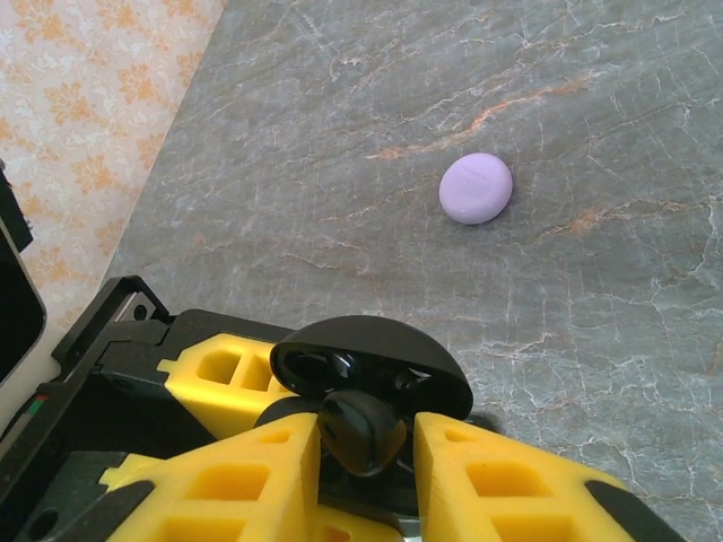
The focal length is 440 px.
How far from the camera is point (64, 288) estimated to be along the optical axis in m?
0.621

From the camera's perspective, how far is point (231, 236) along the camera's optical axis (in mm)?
451

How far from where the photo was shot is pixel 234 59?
0.558 m

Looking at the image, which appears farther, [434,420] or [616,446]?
[616,446]

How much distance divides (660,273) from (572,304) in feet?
0.154

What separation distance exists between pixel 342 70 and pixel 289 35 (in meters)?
0.121

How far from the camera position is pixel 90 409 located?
11.4 centimetres

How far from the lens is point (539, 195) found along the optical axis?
0.939ft

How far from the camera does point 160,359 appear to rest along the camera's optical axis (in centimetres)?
11.7

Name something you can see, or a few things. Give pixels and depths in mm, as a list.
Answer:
- black earbud [362,433]: 87 mm
- closed lavender case [476,188]: 290 mm
- grey table [588,339]: 246 mm

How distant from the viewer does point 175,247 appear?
50.1cm

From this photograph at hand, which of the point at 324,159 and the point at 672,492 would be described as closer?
the point at 672,492

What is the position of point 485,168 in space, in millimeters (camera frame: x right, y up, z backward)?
(78, 65, -290)

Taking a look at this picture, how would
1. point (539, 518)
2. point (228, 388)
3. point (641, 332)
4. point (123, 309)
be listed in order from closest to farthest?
point (539, 518)
point (228, 388)
point (123, 309)
point (641, 332)

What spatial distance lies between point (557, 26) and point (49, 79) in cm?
59.0

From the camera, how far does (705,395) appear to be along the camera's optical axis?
0.211 meters

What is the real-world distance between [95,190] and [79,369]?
0.608 m

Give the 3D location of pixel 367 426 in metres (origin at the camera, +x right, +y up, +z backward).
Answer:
(0.000, -0.032, -0.088)
